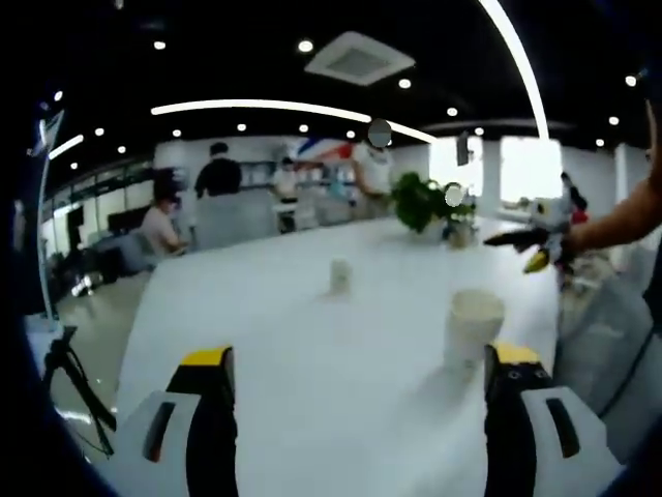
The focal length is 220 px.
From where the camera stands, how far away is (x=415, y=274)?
60.3 cm

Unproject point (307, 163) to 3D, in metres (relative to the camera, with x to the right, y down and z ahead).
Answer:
(-1.190, -2.353, 5.254)

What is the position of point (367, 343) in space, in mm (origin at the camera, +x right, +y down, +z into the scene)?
(22, 141, 334)

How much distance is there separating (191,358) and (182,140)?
214.17 inches

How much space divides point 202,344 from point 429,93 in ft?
14.761

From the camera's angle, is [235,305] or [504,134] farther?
[504,134]

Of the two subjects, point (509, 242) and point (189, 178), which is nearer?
point (509, 242)

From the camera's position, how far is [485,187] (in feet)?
15.659

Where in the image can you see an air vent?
(359, 58)

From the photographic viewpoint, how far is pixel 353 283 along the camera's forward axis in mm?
558

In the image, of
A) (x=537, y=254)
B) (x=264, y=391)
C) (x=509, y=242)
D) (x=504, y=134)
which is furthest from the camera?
(x=504, y=134)

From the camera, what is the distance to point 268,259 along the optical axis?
2.474 ft

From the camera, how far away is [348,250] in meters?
0.846

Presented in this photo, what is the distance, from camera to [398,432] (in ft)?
0.579

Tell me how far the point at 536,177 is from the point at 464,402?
5.801m

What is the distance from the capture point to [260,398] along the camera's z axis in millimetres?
217

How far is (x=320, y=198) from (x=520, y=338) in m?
2.862

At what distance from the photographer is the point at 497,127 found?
406.2 cm
